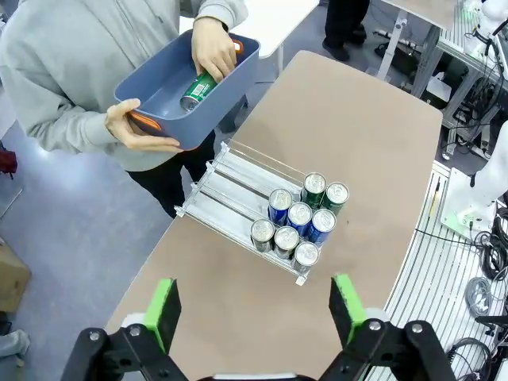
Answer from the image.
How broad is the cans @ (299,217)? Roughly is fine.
0.05 m
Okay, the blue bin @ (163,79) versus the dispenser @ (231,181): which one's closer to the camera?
the blue bin
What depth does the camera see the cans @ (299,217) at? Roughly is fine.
0.59 m
